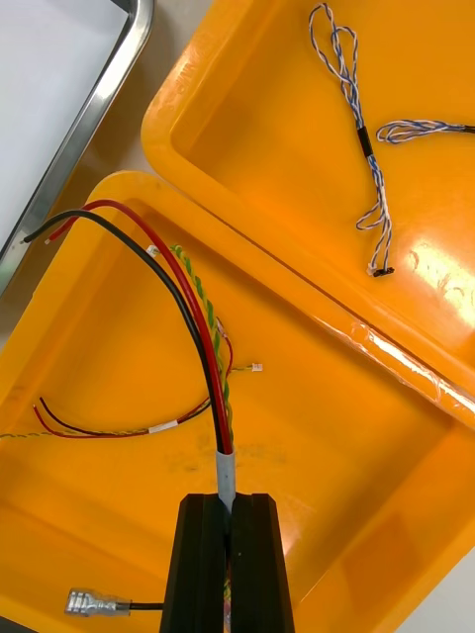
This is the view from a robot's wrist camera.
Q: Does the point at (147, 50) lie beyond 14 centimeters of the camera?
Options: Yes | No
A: Yes
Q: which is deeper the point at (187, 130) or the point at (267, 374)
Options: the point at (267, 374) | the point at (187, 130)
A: the point at (267, 374)
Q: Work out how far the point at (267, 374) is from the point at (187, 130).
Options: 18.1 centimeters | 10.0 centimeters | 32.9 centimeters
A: 18.1 centimeters
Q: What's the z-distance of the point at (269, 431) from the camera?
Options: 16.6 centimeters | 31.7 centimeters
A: 31.7 centimeters
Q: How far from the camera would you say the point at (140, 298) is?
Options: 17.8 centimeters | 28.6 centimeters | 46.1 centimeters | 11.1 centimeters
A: 28.6 centimeters
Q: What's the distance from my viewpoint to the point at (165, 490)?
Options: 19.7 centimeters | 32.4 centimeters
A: 32.4 centimeters
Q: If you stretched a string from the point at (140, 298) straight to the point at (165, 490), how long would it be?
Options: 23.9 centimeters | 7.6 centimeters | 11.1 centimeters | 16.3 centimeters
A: 16.3 centimeters
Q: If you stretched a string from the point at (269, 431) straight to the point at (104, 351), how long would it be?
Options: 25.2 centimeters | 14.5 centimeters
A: 14.5 centimeters
